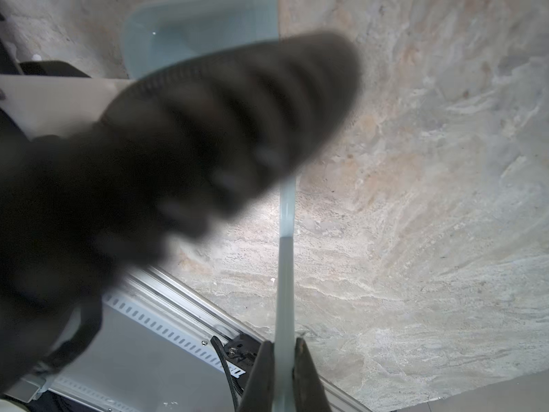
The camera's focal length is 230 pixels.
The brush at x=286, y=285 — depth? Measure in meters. 0.094
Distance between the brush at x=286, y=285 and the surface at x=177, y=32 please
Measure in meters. 0.200
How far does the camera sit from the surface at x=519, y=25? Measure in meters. 0.164
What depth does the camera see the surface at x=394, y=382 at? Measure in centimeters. 37.8
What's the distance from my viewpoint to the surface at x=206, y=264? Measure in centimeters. 30.1
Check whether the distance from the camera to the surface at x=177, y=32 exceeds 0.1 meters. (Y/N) Y
